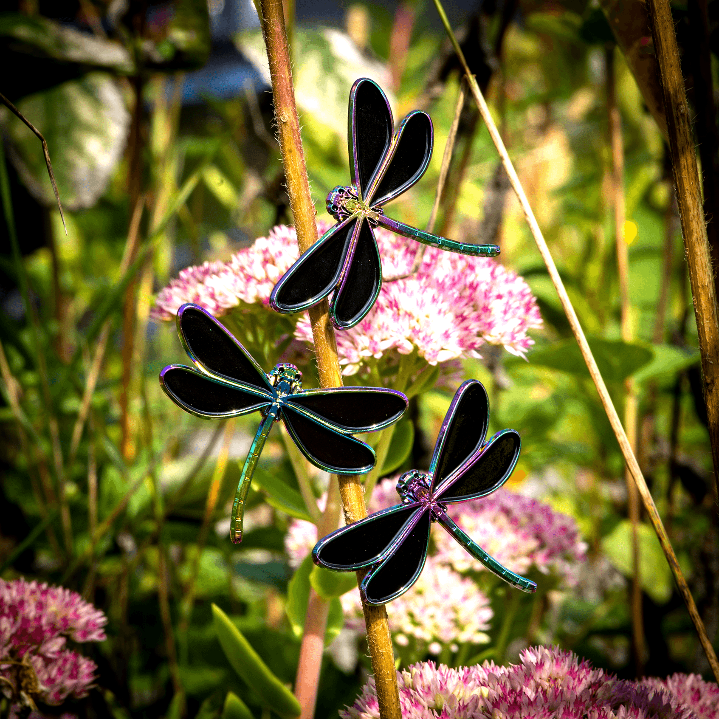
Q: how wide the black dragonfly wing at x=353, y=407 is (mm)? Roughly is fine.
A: 9
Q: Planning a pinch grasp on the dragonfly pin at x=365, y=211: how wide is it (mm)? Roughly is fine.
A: 48
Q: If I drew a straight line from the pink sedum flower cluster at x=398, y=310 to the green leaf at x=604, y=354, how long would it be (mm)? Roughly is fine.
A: 125
